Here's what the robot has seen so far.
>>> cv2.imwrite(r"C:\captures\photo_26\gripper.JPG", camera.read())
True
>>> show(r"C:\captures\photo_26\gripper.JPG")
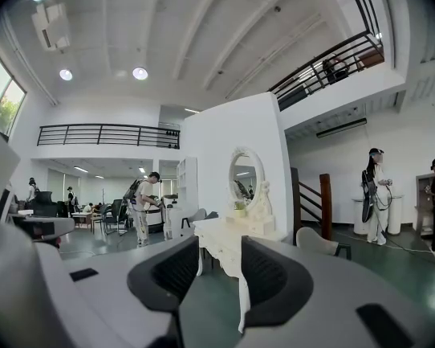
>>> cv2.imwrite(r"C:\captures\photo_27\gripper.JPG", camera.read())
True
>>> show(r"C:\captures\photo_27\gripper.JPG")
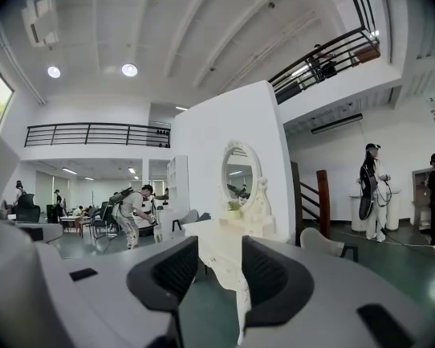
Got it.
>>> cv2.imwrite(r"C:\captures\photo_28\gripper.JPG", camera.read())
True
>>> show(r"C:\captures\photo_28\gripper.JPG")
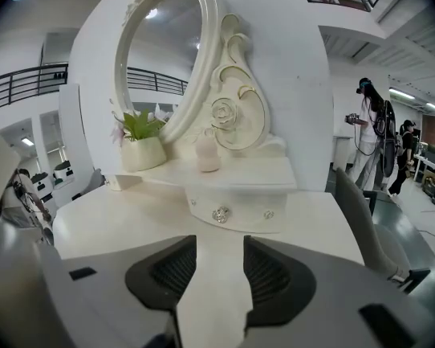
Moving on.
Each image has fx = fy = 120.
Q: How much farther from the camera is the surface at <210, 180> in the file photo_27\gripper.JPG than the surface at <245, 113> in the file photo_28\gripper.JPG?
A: 4.6ft.
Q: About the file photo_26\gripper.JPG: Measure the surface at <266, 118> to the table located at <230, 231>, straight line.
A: ~3.6ft.
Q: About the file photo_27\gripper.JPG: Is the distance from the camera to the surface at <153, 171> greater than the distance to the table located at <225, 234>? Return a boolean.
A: True
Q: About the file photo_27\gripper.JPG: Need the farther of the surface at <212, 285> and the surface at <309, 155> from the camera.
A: The surface at <309, 155>.
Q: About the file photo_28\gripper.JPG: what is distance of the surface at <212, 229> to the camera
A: ~0.6ft.
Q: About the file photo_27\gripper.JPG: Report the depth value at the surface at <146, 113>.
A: ~13.3ft.
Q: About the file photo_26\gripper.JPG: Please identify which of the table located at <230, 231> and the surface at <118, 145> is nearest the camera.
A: The table located at <230, 231>.
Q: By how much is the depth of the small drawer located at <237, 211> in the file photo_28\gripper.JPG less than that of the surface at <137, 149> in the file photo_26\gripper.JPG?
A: 11.8ft.
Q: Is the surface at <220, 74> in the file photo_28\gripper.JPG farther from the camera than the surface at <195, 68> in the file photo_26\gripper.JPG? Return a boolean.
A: False
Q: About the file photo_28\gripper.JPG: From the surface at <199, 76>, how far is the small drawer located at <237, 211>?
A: ~0.9ft.
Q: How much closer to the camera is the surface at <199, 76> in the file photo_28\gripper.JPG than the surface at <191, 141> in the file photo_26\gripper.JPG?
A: 9.6ft.
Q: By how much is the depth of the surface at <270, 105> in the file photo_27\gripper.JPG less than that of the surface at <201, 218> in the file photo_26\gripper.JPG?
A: 4.3ft.
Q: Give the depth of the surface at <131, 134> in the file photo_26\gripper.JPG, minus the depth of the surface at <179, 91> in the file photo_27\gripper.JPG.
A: -3.4ft.
